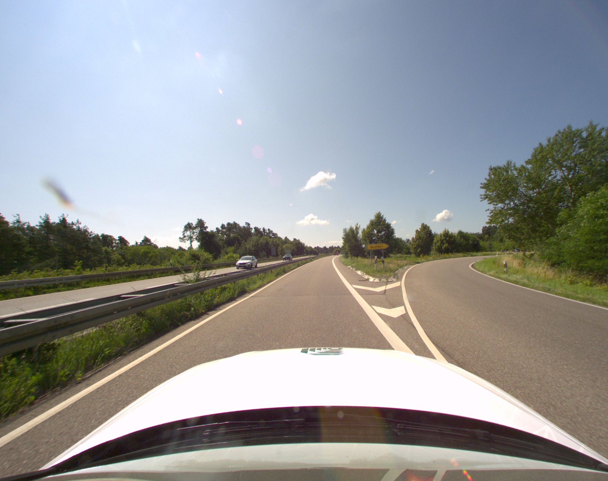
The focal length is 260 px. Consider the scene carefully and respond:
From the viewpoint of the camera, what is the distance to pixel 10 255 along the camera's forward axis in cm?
621

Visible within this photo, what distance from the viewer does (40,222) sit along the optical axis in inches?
271

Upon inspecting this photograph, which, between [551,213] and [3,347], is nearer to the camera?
[3,347]

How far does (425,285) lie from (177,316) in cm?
974

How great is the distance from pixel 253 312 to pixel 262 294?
359 centimetres

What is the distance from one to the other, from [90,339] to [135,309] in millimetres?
826

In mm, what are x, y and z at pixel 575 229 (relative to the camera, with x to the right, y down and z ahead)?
(19603, -762, 17373)

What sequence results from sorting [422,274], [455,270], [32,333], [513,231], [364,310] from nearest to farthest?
[32,333], [364,310], [422,274], [455,270], [513,231]

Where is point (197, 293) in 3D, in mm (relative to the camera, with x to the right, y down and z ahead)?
(-3052, 1524, 7542)

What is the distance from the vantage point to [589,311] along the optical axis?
5.93m

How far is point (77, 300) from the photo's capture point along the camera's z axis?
10.7 meters

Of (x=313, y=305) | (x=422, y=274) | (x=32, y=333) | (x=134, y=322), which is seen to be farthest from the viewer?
(x=422, y=274)

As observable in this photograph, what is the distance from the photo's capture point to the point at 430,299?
7.95 metres

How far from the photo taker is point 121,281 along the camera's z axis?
1763 cm

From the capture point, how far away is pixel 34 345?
3335 mm

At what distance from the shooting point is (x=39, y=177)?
6.90 metres

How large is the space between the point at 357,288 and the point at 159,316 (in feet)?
24.0

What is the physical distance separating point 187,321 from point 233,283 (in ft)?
15.5

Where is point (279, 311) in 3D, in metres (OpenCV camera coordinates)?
(-0.66, 1.92, 7.01)

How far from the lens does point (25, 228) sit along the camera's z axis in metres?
6.55

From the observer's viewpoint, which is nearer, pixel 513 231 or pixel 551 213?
pixel 551 213

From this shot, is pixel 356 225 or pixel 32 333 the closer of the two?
pixel 32 333

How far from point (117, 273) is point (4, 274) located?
13873mm
